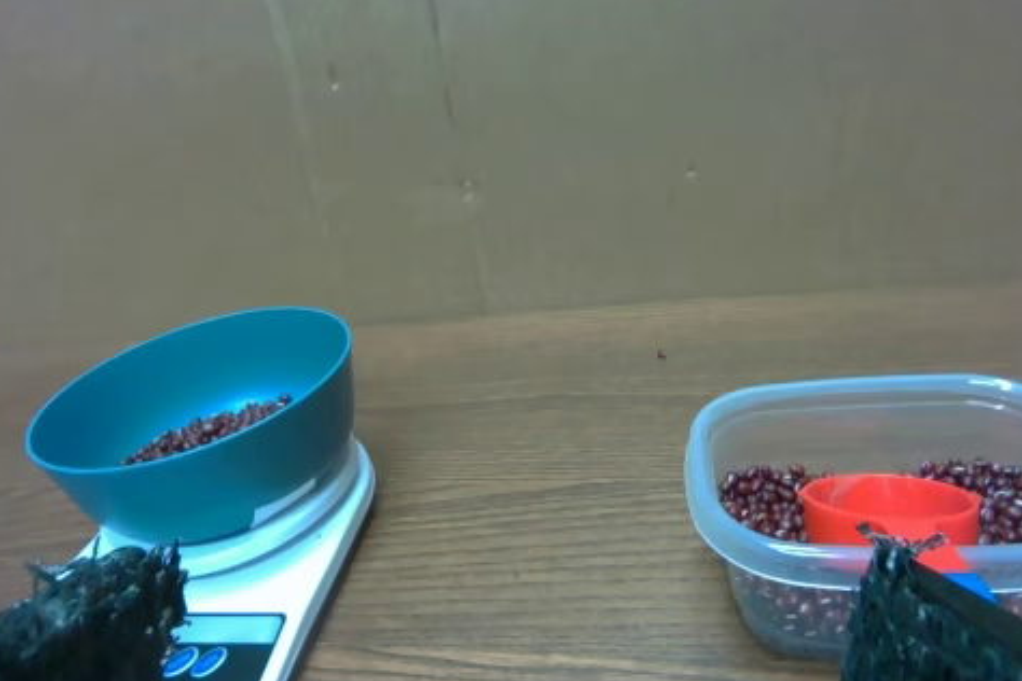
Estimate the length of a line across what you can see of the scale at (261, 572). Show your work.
Real span ≈ 7.6 cm
Edges: (184, 546), (323, 609)
Span in pixels = √((323 − 184)² + (609 − 546)²) = 153 px
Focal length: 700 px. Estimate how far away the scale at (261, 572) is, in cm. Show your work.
Distance = focal length × real span ÷ span in pixels = 700 × 7.6 ÷ 153 = 34.8 cm
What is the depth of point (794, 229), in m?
0.576
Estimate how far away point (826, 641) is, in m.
0.268
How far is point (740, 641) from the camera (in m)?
0.296
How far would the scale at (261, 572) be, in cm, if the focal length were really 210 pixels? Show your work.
Distance = focal length × real span ÷ span in pixels = 210 × 7.6 ÷ 153 = 10.4 cm
